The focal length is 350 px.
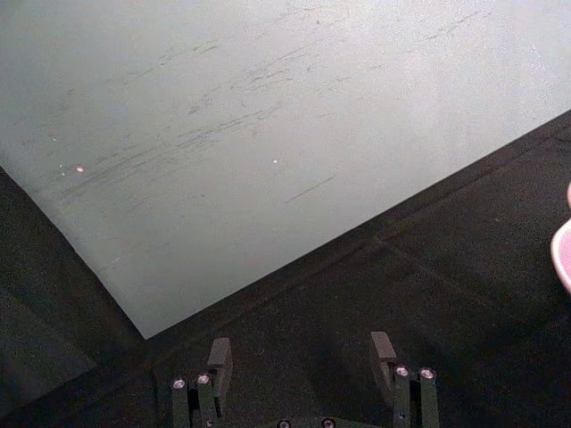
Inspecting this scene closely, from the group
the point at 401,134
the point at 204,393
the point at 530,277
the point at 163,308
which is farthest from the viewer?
the point at 401,134

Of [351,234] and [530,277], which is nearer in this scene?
[530,277]

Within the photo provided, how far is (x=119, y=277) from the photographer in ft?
2.23

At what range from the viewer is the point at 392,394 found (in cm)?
14.3

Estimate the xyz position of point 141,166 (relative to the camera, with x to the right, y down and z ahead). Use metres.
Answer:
(-0.263, -0.077, 0.634)

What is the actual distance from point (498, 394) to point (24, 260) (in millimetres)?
634

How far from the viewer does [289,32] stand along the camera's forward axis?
0.65 metres

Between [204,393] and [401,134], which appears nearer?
[204,393]

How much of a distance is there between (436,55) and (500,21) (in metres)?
0.19

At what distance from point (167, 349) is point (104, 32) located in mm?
496

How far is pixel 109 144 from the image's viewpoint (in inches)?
23.91

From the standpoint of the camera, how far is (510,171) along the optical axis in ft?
1.44

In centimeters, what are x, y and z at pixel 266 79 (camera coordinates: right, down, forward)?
(-3.9, -24.4, 66.4)

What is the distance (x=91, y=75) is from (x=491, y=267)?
62.7 cm

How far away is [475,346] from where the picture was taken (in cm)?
26.5

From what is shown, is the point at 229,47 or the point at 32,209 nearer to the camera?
the point at 32,209

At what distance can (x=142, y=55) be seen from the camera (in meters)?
0.58

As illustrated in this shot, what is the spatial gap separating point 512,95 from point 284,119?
613mm

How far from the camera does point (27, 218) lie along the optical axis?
552mm

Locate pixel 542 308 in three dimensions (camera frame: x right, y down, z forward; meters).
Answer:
(0.200, 0.078, 0.272)

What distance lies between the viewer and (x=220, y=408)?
0.14m

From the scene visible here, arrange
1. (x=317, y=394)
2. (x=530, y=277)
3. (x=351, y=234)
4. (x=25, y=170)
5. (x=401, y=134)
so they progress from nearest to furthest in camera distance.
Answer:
(x=317, y=394), (x=530, y=277), (x=351, y=234), (x=25, y=170), (x=401, y=134)

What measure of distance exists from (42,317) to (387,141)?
2.427ft
